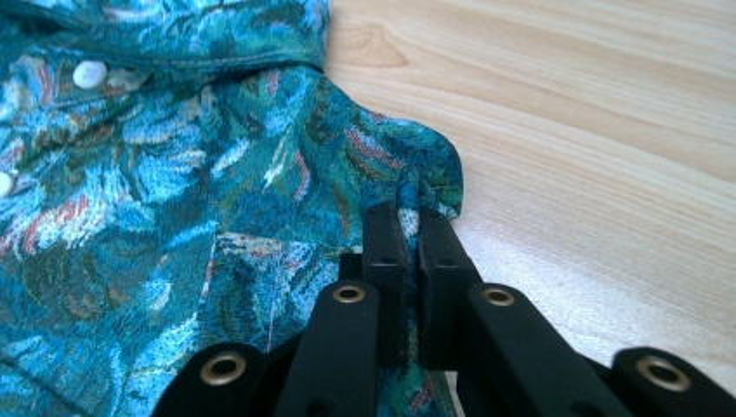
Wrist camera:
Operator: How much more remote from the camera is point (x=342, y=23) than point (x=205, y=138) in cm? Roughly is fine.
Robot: 3
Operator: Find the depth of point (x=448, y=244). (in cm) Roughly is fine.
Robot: 8
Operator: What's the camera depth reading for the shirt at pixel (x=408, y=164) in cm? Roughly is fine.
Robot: 9
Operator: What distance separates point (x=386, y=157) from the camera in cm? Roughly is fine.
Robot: 10
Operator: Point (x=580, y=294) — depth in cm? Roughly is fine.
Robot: 11
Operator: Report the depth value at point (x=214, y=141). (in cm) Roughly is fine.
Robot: 13
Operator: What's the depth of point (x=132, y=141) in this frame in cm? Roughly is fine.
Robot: 13
